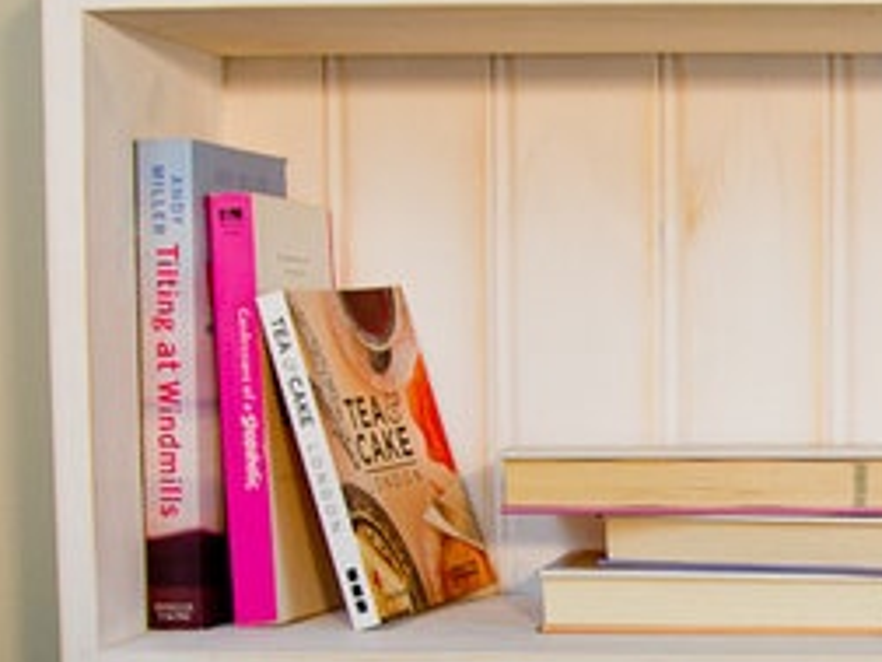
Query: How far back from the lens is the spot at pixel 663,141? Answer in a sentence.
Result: The distance between the camera and the spot at pixel 663,141 comes out to 128.3 cm.
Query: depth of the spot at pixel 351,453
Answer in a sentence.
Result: From where the picture was taken, the spot at pixel 351,453 is about 118.5 cm away.
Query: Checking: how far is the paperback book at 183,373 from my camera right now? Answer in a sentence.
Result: The paperback book at 183,373 is at a depth of 117.4 cm.
